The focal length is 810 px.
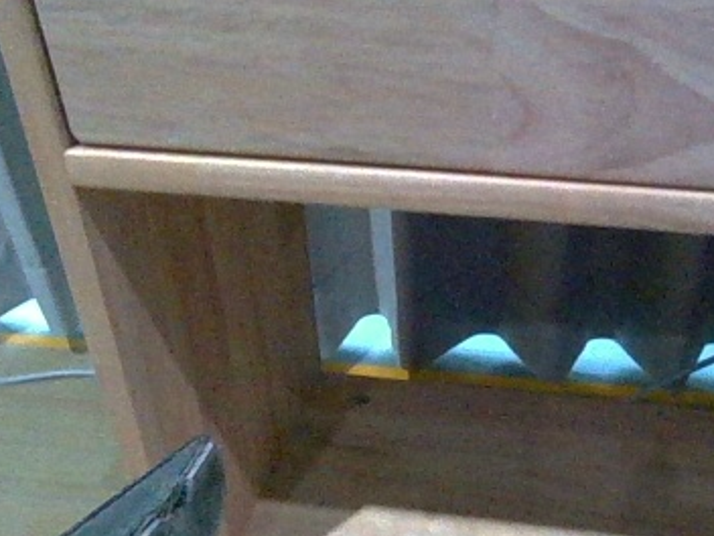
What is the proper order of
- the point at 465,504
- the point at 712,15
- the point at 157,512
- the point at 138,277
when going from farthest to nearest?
the point at 465,504, the point at 138,277, the point at 712,15, the point at 157,512

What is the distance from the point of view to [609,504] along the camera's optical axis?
0.634 metres

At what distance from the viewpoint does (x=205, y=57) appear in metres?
0.351

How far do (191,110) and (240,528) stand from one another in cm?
37.6

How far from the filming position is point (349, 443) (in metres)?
0.730

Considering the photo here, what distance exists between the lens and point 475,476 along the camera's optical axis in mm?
678

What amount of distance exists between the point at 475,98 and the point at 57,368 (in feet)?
3.068

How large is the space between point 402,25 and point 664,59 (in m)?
0.102

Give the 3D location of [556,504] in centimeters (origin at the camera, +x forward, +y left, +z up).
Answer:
(63.9, -16.3, -19.3)

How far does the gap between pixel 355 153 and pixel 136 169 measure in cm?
10.5

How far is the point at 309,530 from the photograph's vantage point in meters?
0.633

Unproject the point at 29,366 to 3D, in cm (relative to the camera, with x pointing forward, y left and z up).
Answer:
(113.5, 42.9, -13.2)

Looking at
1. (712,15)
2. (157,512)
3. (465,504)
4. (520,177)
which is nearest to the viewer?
(157,512)

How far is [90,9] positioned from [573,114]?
0.668 feet

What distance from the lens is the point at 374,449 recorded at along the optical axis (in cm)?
72.2

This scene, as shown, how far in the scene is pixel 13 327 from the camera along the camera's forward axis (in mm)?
1170

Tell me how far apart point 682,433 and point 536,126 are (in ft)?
1.667

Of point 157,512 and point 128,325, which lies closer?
point 157,512

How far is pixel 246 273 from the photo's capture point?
1.857ft

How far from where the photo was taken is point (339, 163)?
1.189ft

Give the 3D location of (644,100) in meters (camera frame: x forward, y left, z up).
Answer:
(0.307, -0.112, 0.066)

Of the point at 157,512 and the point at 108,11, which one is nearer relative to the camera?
the point at 157,512

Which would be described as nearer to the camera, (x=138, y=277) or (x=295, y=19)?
(x=295, y=19)
